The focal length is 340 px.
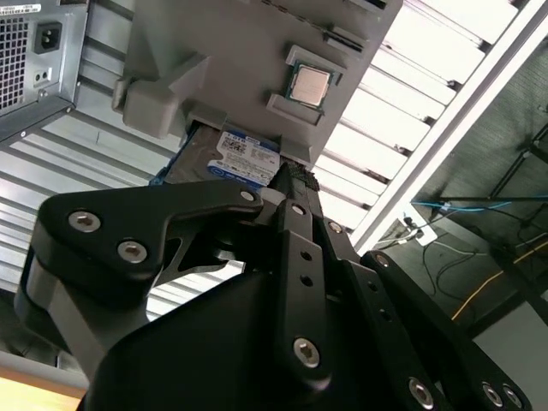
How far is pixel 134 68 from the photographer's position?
333 millimetres

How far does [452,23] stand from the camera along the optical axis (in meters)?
0.306

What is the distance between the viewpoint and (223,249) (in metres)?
0.109

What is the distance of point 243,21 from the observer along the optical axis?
1.003ft

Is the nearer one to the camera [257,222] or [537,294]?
[257,222]

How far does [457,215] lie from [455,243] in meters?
0.174

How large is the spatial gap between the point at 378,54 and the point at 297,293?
12.17 inches

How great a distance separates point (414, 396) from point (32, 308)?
8.6 centimetres

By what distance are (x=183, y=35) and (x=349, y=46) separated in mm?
153

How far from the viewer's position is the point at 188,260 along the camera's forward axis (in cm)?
10.4

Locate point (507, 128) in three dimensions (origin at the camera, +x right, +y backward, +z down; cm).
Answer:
(83.2, -119.0, -26.6)

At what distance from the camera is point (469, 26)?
306mm

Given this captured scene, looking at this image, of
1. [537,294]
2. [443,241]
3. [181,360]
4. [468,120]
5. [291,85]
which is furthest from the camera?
[443,241]

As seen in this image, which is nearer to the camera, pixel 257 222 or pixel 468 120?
pixel 257 222

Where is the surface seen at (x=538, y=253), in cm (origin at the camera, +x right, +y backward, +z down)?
(113.0, -142.7, 20.9)

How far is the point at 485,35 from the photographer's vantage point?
12.17 inches

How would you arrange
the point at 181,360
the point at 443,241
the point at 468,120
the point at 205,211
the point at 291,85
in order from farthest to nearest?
the point at 443,241 > the point at 468,120 > the point at 291,85 > the point at 205,211 > the point at 181,360

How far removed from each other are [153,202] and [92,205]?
1.5 cm

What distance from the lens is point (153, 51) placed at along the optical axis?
324 millimetres

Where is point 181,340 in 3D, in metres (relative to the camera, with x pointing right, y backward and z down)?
(-0.017, -0.062, 0.025)

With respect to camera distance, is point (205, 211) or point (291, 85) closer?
point (205, 211)

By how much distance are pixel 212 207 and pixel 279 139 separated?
270 mm

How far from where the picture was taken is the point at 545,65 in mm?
1079
